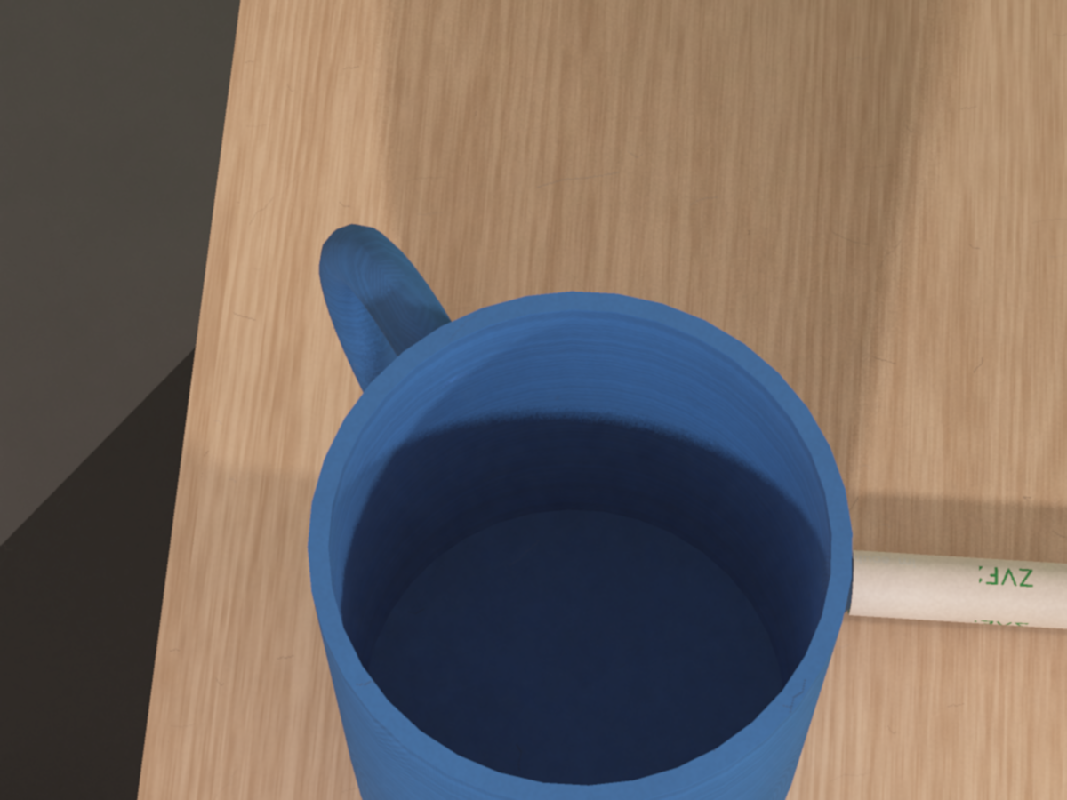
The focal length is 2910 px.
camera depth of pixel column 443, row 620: 506 millimeters.
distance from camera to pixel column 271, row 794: 499 millimeters.
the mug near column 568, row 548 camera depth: 511 millimeters.
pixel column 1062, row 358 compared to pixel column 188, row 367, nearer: Pixel column 1062, row 358.
